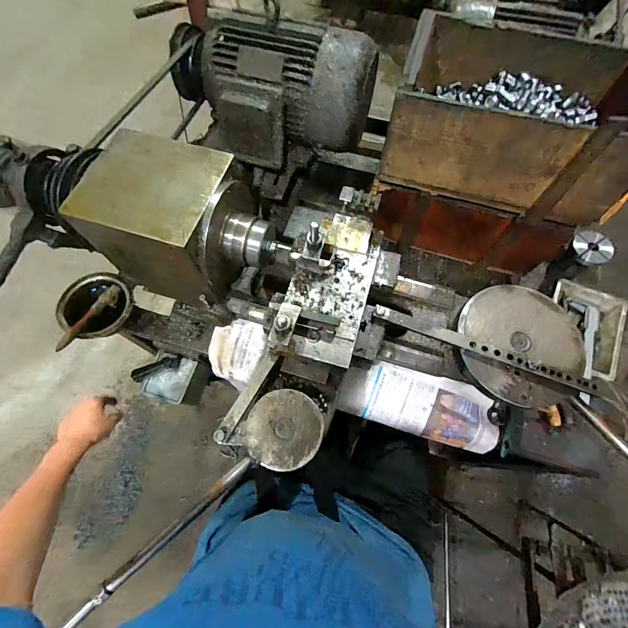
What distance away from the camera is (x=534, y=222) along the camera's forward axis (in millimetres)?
546

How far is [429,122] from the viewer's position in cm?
47.0

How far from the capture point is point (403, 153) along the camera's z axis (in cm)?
51.7

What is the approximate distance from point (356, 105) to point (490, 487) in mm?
1294

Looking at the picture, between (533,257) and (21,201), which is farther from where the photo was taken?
(533,257)

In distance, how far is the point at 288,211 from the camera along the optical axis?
802 mm

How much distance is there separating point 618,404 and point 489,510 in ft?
1.878

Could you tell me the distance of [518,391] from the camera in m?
0.478

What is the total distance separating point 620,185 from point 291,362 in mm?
528

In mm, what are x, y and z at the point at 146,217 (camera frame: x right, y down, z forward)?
(-205, -118, 407)

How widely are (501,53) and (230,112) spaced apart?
1.697ft

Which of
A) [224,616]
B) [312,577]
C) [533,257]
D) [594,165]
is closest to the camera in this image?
[224,616]

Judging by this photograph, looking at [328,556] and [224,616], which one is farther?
[328,556]

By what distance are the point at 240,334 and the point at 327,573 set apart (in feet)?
1.353

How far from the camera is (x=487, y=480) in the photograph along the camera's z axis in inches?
47.74

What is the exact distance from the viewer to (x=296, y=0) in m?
1.139

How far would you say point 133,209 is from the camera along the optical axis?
0.412m

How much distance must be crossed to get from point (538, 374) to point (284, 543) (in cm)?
41.0

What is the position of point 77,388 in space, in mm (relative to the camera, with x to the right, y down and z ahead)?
(-956, 303, 1349)

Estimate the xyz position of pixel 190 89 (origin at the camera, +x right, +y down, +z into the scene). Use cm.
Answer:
(-25.0, -45.4, 67.3)

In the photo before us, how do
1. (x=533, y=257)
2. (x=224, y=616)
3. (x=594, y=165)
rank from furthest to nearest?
(x=533, y=257)
(x=594, y=165)
(x=224, y=616)

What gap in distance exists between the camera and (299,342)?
44.8cm

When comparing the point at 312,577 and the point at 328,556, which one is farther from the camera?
the point at 328,556
